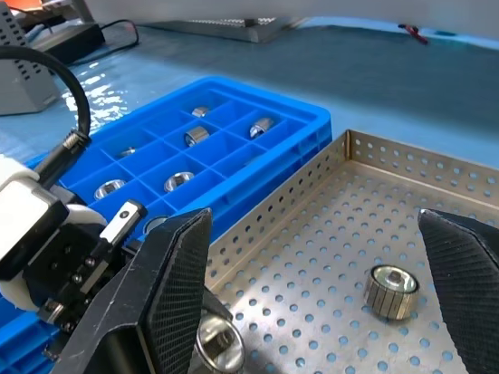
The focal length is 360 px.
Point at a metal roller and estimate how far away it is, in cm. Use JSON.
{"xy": [391, 290], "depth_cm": 23.5}
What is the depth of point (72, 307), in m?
0.163
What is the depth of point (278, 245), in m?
0.299
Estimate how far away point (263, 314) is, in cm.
25.8
